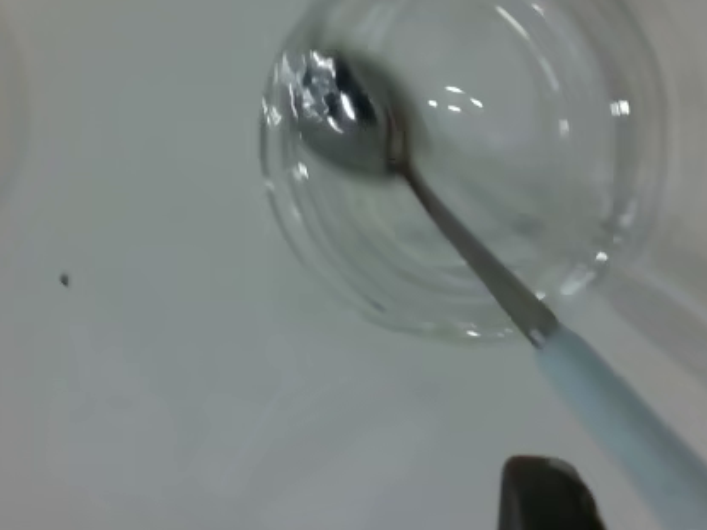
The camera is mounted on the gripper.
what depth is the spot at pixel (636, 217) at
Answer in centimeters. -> Roughly 21.0 cm from the viewpoint.
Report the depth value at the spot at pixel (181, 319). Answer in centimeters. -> Close to 29.0 cm.
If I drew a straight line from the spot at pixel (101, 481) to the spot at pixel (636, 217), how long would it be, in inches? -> It comes to 7.8 in.
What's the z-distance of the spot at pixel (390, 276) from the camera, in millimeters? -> Close to 246 mm.
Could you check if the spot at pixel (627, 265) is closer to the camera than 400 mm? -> yes
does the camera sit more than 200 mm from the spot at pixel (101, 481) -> yes
